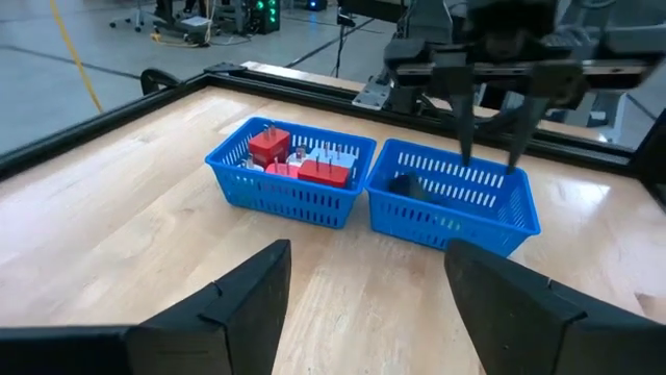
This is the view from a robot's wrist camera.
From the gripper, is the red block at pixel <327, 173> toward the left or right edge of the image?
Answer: left
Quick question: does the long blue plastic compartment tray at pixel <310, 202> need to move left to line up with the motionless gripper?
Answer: no
